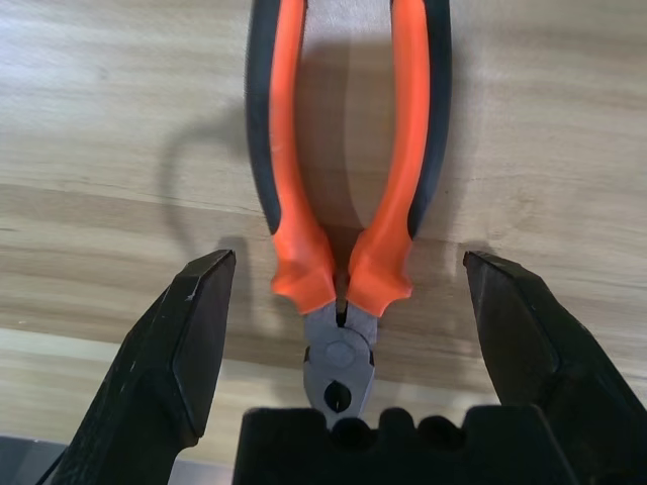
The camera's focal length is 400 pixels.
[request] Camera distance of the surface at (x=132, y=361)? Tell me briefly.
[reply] 7.6 centimetres, roughly.
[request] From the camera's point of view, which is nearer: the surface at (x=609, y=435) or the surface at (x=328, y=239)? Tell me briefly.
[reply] The nearer one is the surface at (x=609, y=435).
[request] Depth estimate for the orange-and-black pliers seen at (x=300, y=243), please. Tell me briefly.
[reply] 11.7 centimetres, roughly.
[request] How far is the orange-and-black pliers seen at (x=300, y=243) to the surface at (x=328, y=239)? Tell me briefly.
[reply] That's roughly 1.2 centimetres.
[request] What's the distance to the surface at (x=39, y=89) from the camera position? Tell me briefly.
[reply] Looks like 12.5 centimetres.
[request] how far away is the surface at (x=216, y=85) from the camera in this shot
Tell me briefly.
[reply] Approximately 11.9 centimetres.
